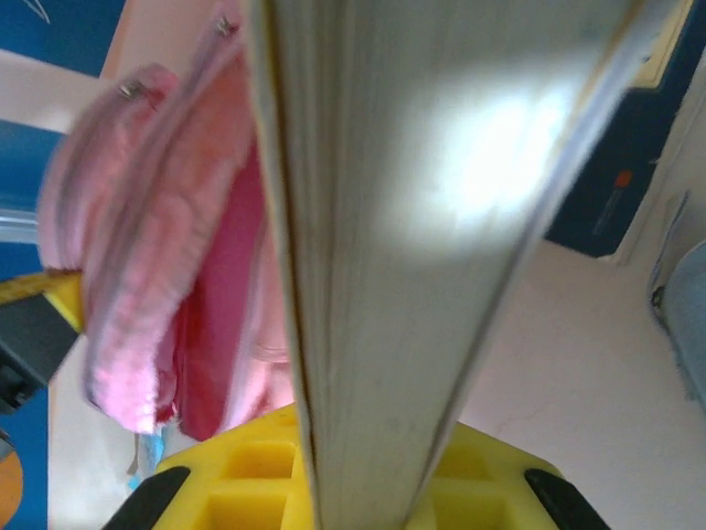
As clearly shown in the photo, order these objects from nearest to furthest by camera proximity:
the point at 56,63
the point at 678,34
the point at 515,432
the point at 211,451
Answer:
1. the point at 211,451
2. the point at 678,34
3. the point at 515,432
4. the point at 56,63

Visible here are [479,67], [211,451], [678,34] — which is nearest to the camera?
[479,67]

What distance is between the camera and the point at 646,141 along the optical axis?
0.188 metres

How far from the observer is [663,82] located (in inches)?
7.25

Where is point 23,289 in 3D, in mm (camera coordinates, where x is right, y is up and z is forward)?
(-190, -14, 249)

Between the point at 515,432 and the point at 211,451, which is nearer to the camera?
the point at 211,451

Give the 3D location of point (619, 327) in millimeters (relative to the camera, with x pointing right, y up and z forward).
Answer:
(129, -30, 206)

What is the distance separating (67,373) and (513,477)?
0.872m

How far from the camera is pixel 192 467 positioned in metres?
0.064

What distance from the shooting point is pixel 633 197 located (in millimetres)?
197

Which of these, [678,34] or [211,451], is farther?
[678,34]

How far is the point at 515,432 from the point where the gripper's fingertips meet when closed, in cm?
18.4

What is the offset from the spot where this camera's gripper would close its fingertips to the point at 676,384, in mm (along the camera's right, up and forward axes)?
(142, -19, 94)

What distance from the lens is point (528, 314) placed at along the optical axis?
0.240m

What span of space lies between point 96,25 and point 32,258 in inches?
19.42

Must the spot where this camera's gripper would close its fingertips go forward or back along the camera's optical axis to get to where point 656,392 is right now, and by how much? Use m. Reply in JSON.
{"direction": "forward", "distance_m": 0.099}

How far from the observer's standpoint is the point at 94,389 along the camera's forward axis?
0.244 metres

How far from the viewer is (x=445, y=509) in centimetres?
5.9

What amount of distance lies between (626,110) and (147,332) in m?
0.260

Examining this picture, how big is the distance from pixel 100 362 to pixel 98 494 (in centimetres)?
64.1

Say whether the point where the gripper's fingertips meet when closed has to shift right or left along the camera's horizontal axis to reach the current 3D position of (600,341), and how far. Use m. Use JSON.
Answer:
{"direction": "right", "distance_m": 0.122}

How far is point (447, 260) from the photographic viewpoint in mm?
47

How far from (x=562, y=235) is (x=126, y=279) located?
0.740ft

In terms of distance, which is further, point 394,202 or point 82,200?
point 82,200

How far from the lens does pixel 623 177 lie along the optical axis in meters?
0.197

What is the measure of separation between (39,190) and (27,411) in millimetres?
362

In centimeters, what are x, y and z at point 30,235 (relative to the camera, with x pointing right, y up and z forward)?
(-58.1, 5.3, 77.8)
